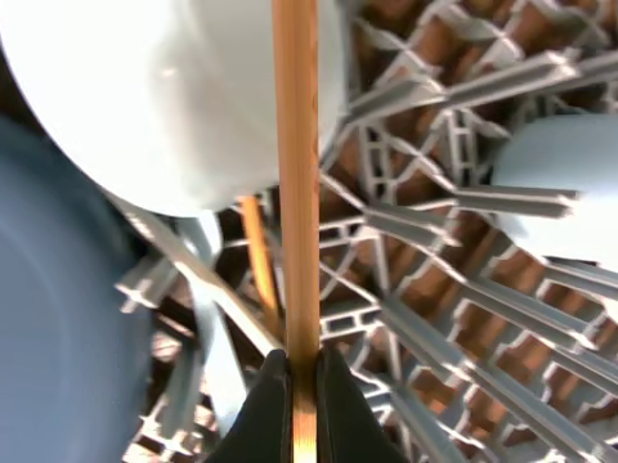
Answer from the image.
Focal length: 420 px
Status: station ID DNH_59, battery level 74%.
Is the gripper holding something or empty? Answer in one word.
Holding
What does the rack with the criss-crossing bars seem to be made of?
The rack seems to be made of metal wire.
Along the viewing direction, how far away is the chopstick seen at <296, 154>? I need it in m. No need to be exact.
roughly 0.08 metres
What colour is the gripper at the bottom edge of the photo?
Black
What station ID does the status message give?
The station ID is DNH_59.
